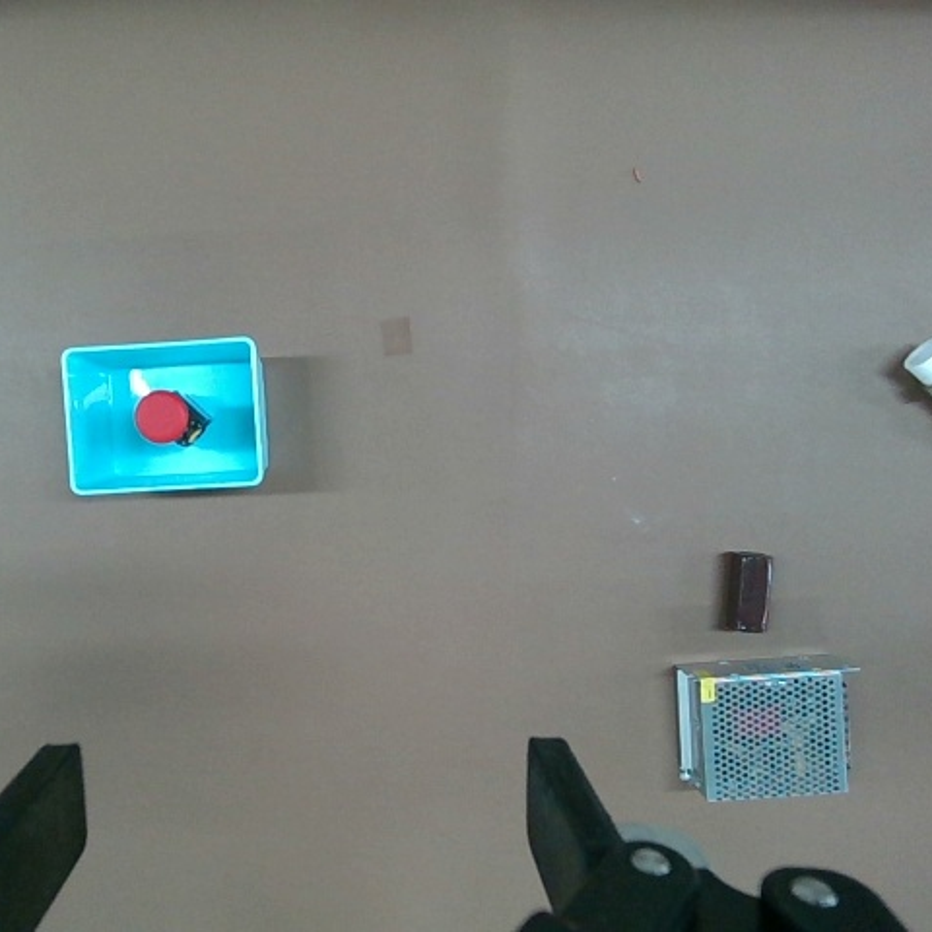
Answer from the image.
[request] Along the approach direction, how far is the red cap past the fingertips? Tell me briefly.
[reply] Approximately 38.2 cm.
[request] what in-plane offset gets the end effector aligned with the red cap in the wrist cam view
Tell me briefly.
[reply] That's 12.9 cm left and 7.0 cm up.
